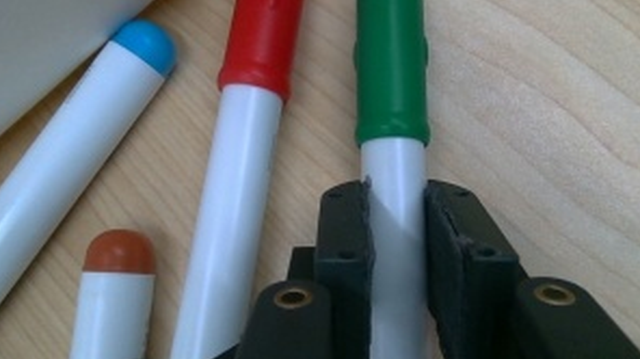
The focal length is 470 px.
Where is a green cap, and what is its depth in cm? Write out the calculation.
Position in the image: (390, 48)
Endpoints: (355, 49), (427, 49)
Apparent size = 427 - 355 = 72 px
Real size ≈ 1.4 cm
Distance = focal length * real size / apparent size = 470 * 1.4 / 72 = 9.1 cm
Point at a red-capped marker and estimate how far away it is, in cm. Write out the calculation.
Position in the image: (254, 78)
Endpoints: (213, 145), (271, 155)
Apparent size = sqrt((271 - 213)^2 + (155 - 145)^2) = 59 px
Real size ≈ 1.3 cm
Distance = focal length * real size / apparent size = 470 * 1.3 / 59 = 10.4 cm
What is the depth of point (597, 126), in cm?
11.5
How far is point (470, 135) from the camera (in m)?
0.116
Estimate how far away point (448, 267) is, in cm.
7.4
